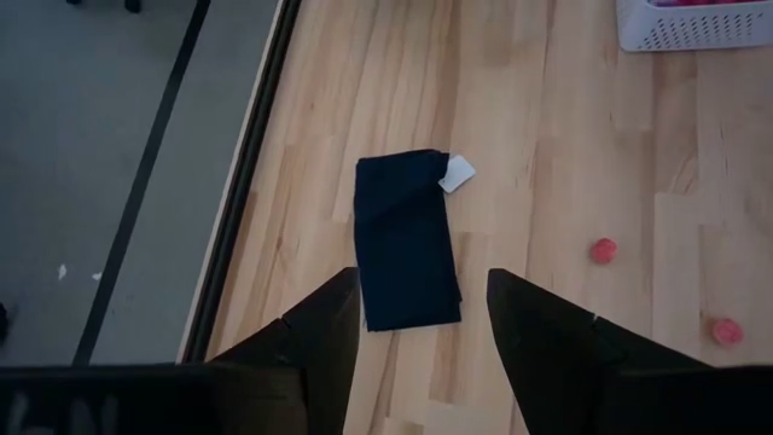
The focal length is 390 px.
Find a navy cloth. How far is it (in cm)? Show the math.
Position in the image: (412, 296)
Opposite edges: (397, 154), (412, 327)
Apparent size = √((412 - 397)² + (327 - 154)²) = 174 px
Real size ≈ 21.7 cm
Depth = focal length · real size / apparent size = 390 · 21.7 / 174 = 48.6 cm
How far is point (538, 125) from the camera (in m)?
0.511
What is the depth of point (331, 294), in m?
0.087
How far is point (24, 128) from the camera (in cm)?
185.0
